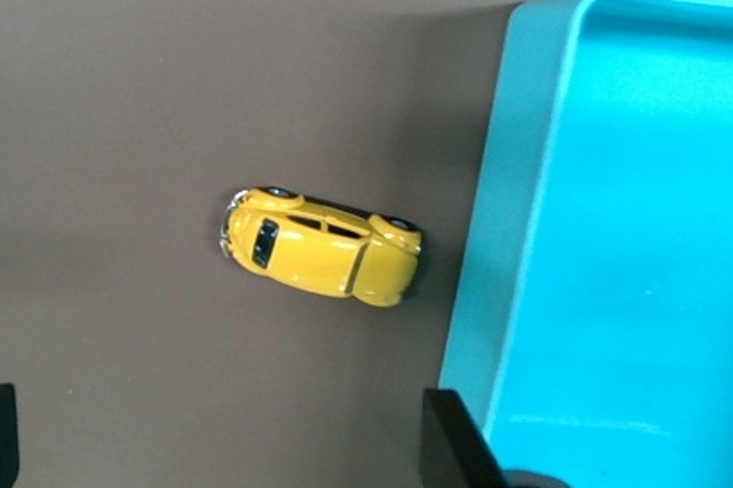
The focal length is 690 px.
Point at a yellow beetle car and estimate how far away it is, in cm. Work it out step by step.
Pixel: (316, 246)
Opposite edges: (223, 221), (414, 270)
Apparent size = √((414 − 223)² + (270 − 221)²) = 197 px
Real size ≈ 10.7 cm
Distance = focal length × real size / apparent size = 690 × 10.7 / 197 = 37.5 cm
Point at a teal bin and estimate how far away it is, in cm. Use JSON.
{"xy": [642, 349], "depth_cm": 40.8}
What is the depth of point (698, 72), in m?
0.365
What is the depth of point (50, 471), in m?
0.425
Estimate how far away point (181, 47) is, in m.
0.359
